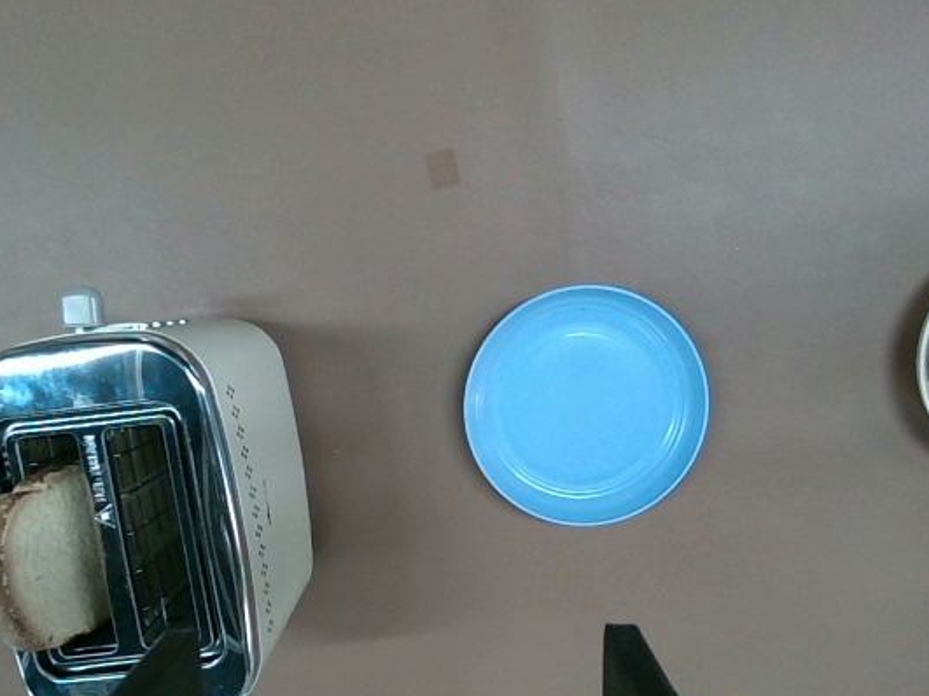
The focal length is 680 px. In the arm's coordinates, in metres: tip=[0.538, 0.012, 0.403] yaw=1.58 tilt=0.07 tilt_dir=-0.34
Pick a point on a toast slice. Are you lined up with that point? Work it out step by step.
Toast slice: at (37, 541)
Spot straight below the gripper: (449, 382)
Offset right in the picture ≈ -0.229 m
Offset up in the picture ≈ -0.054 m
Picture right, in the arm's axes = (cos(yaw), sin(yaw)) = (cos(1.58), sin(1.58)) = (-0.009, 1.000)
Picture up, in the arm's axes = (-sin(yaw), cos(yaw)) = (-1.000, -0.009)
Move = offset right * picture right + offset up * picture up = -0.229 * (-0.009, 1.000) + (-0.054) * (-1.000, -0.009) = (0.056, -0.229) m
Goal = tip + move = (0.538, 0.012) + (0.056, -0.229) = (0.594, -0.217) m
Length of the move = sqrt(0.056^2 + (-0.229)^2) = 0.236 m
Lined up (within 0.02 m)? 0.236 >= 0.02, so no
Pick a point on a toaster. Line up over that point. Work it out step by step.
Toaster: at (170, 410)
Spot straight below the gripper: (449, 382)
Offset right in the picture ≈ -0.156 m
Offset up in the picture ≈ 0.015 m (measured parallel to the ground, though from here the point appears below the landing spot)
Picture right, in the arm's axes = (cos(yaw), sin(yaw)) = (cos(1.58), sin(1.58)) = (-0.009, 1.000)
Picture up, in the arm's axes = (-sin(yaw), cos(yaw)) = (-1.000, -0.009)
Move = offset right * picture right + offset up * picture up = -0.156 * (-0.009, 1.000) + 0.015 * (-1.000, -0.009) = (-0.014, -0.156) m
Goal = tip + move = (0.538, 0.012) + (-0.014, -0.156) = (0.524, -0.144) m
Length of the move = sqrt((-0.014)^2 + (-0.156)^2) = 0.157 m
Already lined up (within 0.02 m)? 0.157 >= 0.02, so no
